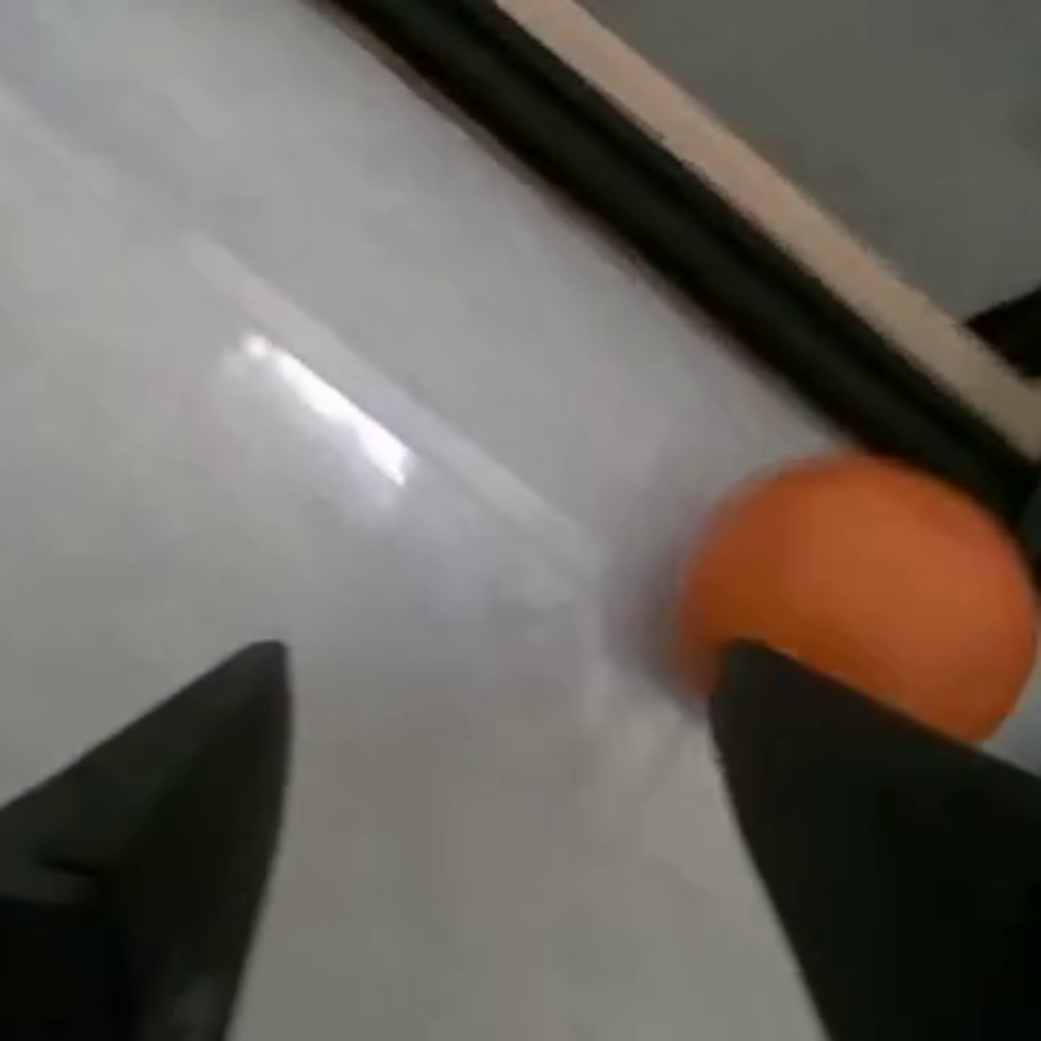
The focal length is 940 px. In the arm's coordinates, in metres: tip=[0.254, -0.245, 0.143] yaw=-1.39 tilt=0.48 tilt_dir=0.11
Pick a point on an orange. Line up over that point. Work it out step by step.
Orange: pixel (863, 591)
Where the gripper would land: (437, 658)
Gap right in the image ≈ 0.092 m
Gap up in the image ≈ 0.016 m
Image right, in the arm's axes = (cos(yaw), sin(yaw)) = (cos(-1.39), sin(-1.39)) = (0.180, -0.984)
Image up, in the arm's axes = (-sin(yaw), cos(yaw)) = (0.984, 0.180)
Move = gap right × image right + gap up × image up = 0.092 × (0.180, -0.984) + 0.016 × (0.984, 0.180) = (0.032, -0.088) m
New position = tip + move = (0.254, -0.245) + (0.032, -0.088) = (0.286, -0.333) m
Distance to move = √(0.032² + (-0.088)²) = 0.094 m
Lined up to begin with (within 0.02 m)? 0.094 ≥ 0.02, so no
